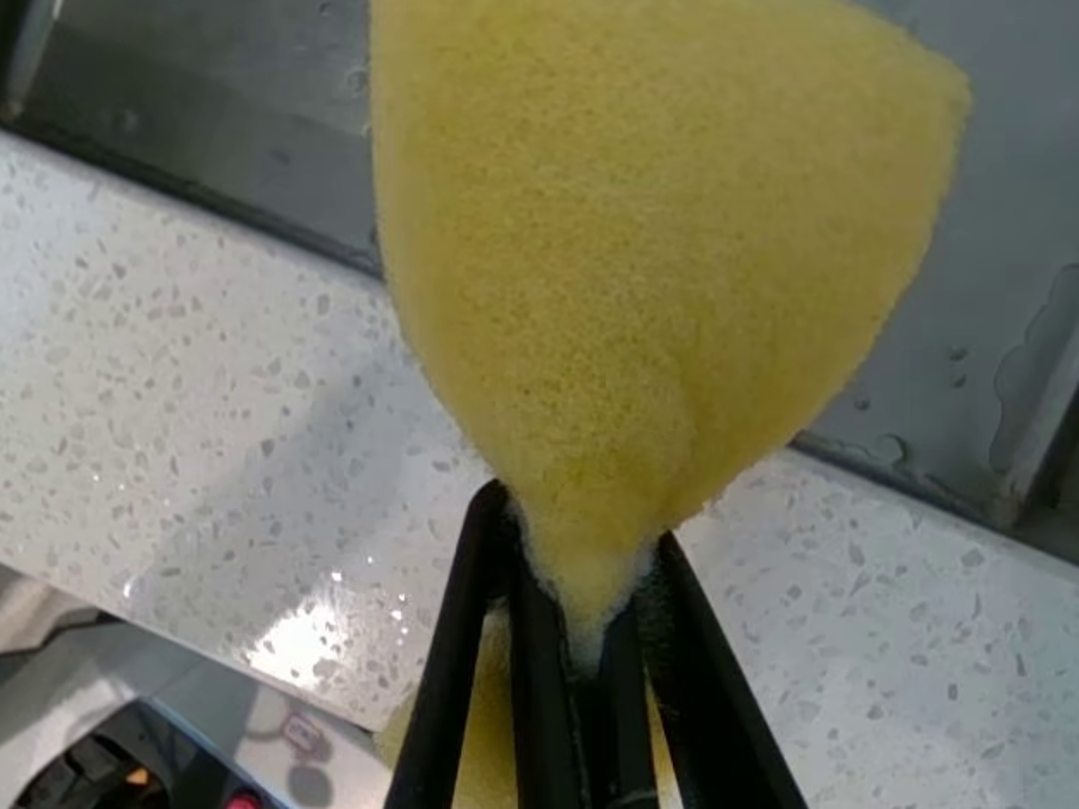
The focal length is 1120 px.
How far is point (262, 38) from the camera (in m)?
0.500
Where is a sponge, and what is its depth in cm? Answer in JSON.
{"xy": [665, 133], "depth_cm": 10.1}
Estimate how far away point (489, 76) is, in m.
0.103
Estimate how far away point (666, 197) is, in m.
0.101
